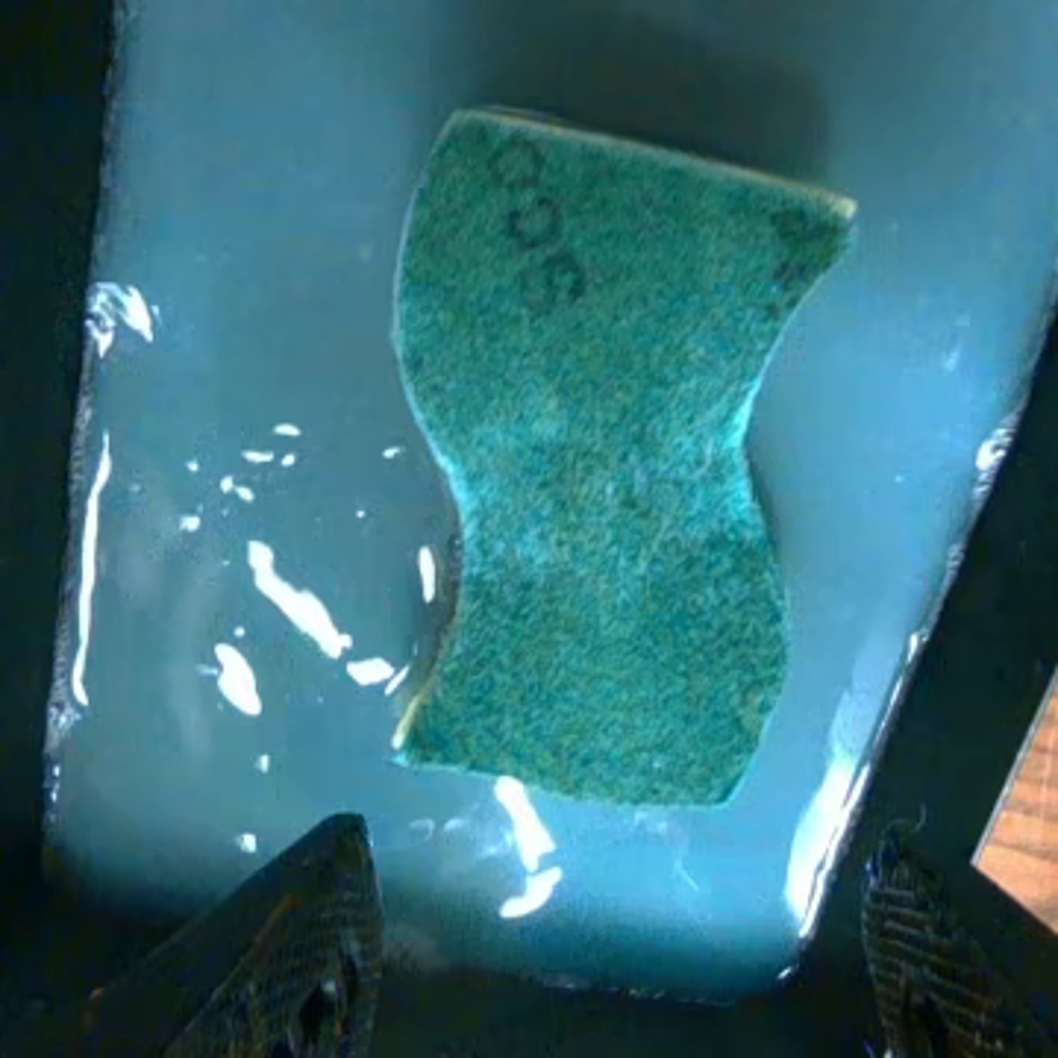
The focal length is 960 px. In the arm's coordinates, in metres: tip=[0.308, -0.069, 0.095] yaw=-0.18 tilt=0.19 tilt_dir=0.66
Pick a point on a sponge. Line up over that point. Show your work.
Sponge: at (603, 486)
Where the gripper would land: (560, 567)
Gap right in the picture ≈ 0.008 m
Gap up in the picture ≈ 0.016 m
Picture right, in the arm's axes = (cos(yaw), sin(yaw)) = (cos(-0.18), sin(-0.18)) = (0.984, -0.179)
Picture up, in the arm's axes = (-sin(yaw), cos(yaw)) = (0.179, 0.984)
Move = gap right × picture right + gap up × picture up = 0.008 × (0.984, -0.179) + 0.016 × (0.179, 0.984) = (0.011, 0.014) m
New position = tip + move = (0.308, -0.069) + (0.011, 0.014) = (0.319, -0.055) m
Distance to move = √(0.011² + 0.014²) = 0.018 m
Already lined up (within 0.02 m)? 0.018 < 0.02, so yes
